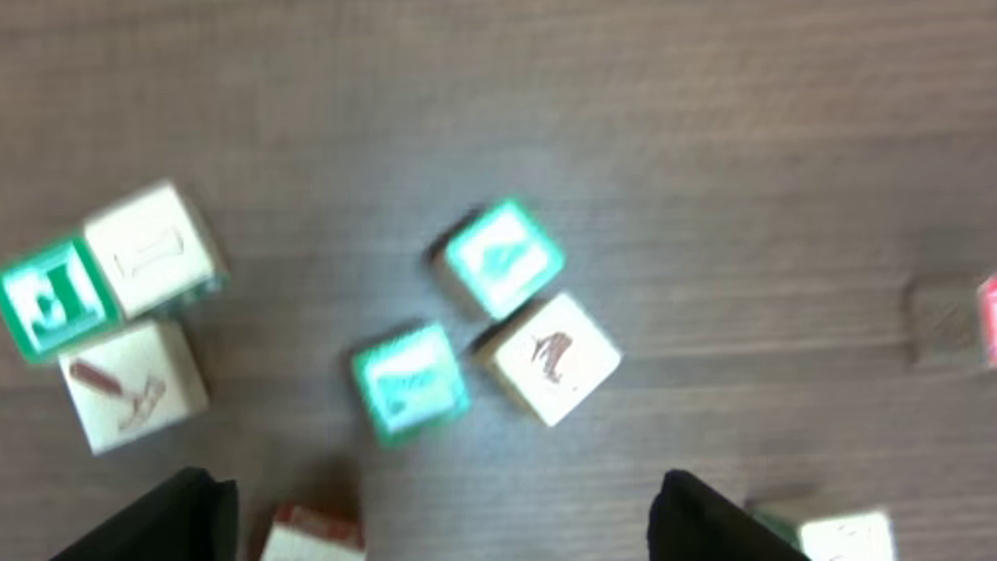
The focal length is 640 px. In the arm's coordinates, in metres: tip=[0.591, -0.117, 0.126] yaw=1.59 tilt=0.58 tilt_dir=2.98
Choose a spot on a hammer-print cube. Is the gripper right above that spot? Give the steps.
Hammer-print cube: at (151, 243)
Going straight down, the gripper lands at: (378, 425)
Error right in the picture ≈ -0.070 m
Error up in the picture ≈ 0.053 m
Picture right, in the arm's axes = (cos(yaw), sin(yaw)) = (cos(1.59), sin(1.59)) = (-0.019, 1.000)
Picture up, in the arm's axes = (-sin(yaw), cos(yaw)) = (-1.000, -0.019)
Move = error right * picture right + error up * picture up = -0.070 * (-0.019, 1.000) + 0.053 * (-1.000, -0.019) = (-0.052, -0.071) m
Goal = tip + move = (0.591, -0.117) + (-0.052, -0.071) = (0.539, -0.188) m
Distance to move = sqrt((-0.052)^2 + (-0.071)^2) = 0.088 m
Lined up (within 0.02 m)? 0.088 >= 0.02, so no
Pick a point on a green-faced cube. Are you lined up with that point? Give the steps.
Green-faced cube: at (409, 382)
Going straight down, the gripper lands at: (378, 425)
Error right in the picture ≈ 0.009 m
Error up in the picture ≈ 0.013 m
Picture right, in the arm's axes = (cos(yaw), sin(yaw)) = (cos(1.59), sin(1.59)) = (-0.019, 1.000)
Picture up, in the arm's axes = (-sin(yaw), cos(yaw)) = (-1.000, -0.019)
Move = error right * picture right + error up * picture up = 0.009 * (-0.019, 1.000) + 0.013 * (-1.000, -0.019) = (-0.013, 0.009) m
Goal = tip + move = (0.591, -0.117) + (-0.013, 0.009) = (0.578, -0.108) m
Distance to move = sqrt((-0.013)^2 + 0.009^2) = 0.016 m
Lined up (within 0.02 m)? 0.016 < 0.02, so yes
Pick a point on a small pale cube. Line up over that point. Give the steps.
Small pale cube: at (133, 378)
Going straight down, the gripper lands at: (378, 425)
Error right in the picture ≈ -0.073 m
Error up in the picture ≈ 0.013 m
Picture right, in the arm's axes = (cos(yaw), sin(yaw)) = (cos(1.59), sin(1.59)) = (-0.019, 1.000)
Picture up, in the arm's axes = (-sin(yaw), cos(yaw)) = (-1.000, -0.019)
Move = error right * picture right + error up * picture up = -0.073 * (-0.019, 1.000) + 0.013 * (-1.000, -0.019) = (-0.012, -0.073) m
Goal = tip + move = (0.591, -0.117) + (-0.012, -0.073) = (0.579, -0.190) m
Distance to move = sqrt((-0.012)^2 + (-0.073)^2) = 0.074 m
Lined up before the move (within 0.02 m)? 0.074 >= 0.02, so no
